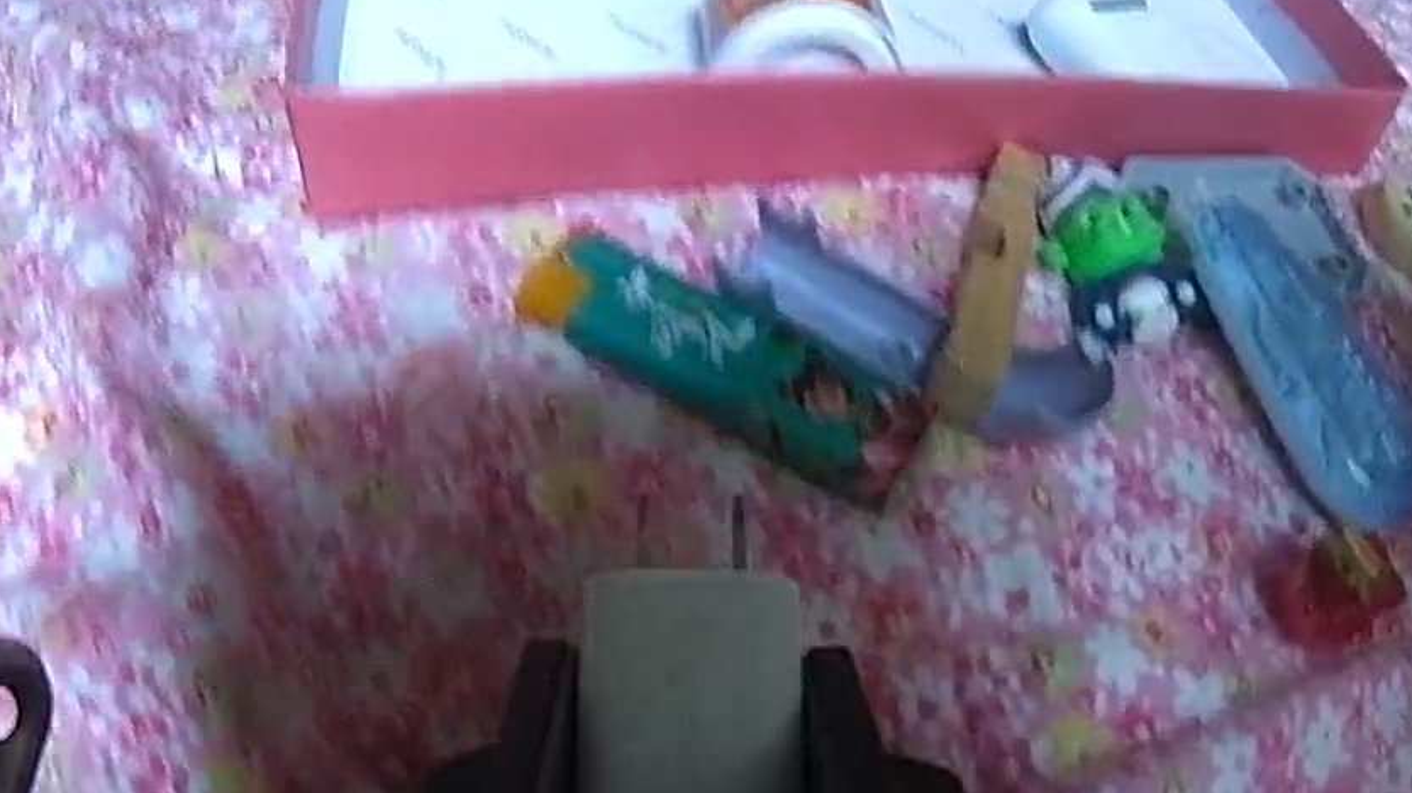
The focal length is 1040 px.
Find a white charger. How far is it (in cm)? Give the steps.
Pixel: (689, 692)
Edges: (577, 701), (804, 706)
Size in pixels = √((804 − 577)² + (706 − 701)²) = 227 px
Real size ≈ 2.4 cm
Depth = focal length × real size ÷ size in pixels = 1040 × 2.4 ÷ 227 = 11.0 cm
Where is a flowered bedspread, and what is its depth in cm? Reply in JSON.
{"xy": [43, 300], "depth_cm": 18.3}
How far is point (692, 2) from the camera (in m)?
0.26
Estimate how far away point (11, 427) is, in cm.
16.7
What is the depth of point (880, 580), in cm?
16.5
